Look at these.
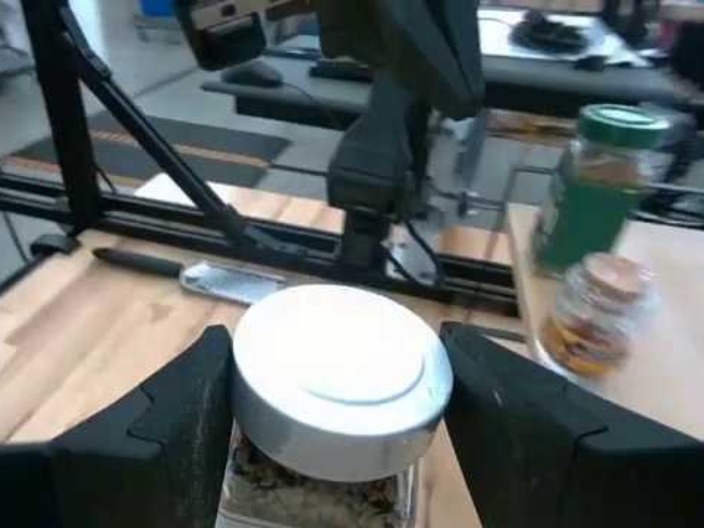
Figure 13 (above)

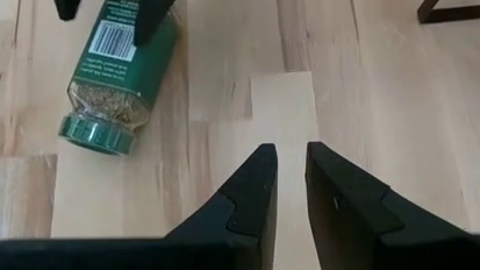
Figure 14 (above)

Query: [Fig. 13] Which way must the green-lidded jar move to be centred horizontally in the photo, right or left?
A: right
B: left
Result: B
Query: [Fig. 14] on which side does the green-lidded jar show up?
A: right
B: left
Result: B
